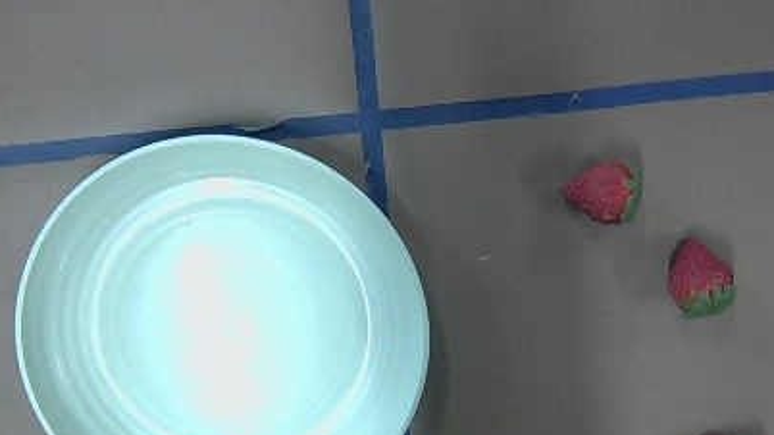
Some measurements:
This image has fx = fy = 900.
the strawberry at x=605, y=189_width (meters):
0.031
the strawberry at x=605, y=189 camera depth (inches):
16.5
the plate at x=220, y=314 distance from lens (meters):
0.451
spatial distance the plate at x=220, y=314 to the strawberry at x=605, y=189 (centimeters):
19.8
